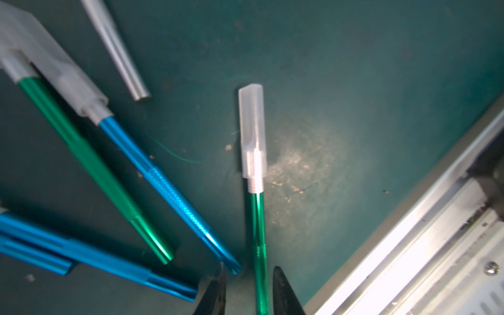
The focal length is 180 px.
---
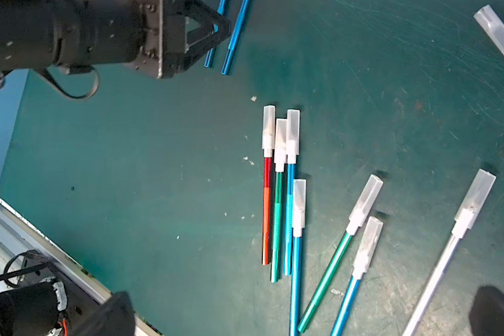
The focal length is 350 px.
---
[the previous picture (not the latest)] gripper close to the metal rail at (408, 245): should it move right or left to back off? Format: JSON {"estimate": "left"}
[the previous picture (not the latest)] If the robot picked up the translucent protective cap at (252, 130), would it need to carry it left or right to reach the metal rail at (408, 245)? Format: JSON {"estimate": "right"}
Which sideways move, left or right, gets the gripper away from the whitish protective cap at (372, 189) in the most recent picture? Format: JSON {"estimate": "left"}
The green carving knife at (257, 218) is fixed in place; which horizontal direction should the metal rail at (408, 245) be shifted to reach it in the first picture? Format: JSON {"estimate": "left"}
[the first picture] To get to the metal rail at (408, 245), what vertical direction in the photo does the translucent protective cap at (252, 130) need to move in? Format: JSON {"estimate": "down"}
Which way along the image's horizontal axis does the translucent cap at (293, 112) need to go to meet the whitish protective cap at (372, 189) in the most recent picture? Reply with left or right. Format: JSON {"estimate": "right"}
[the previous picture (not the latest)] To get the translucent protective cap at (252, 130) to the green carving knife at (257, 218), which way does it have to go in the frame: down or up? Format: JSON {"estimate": "down"}
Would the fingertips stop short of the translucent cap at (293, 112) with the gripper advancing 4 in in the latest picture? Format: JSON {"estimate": true}
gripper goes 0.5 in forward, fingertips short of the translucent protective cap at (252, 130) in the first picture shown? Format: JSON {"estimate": true}
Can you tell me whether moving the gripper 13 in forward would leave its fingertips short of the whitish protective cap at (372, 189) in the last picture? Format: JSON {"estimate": false}
